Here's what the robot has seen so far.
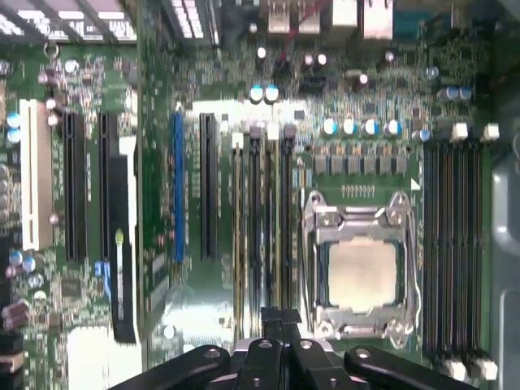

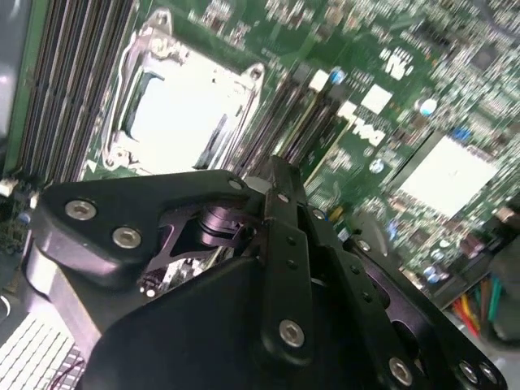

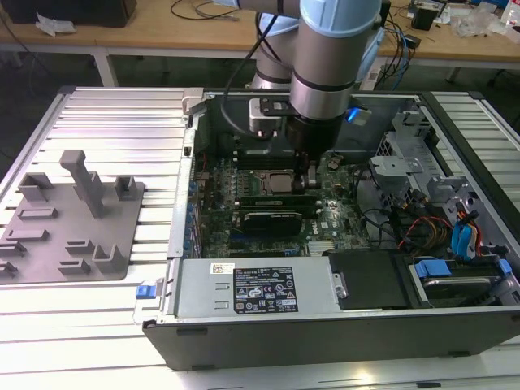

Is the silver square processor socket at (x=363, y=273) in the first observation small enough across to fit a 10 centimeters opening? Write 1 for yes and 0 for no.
1

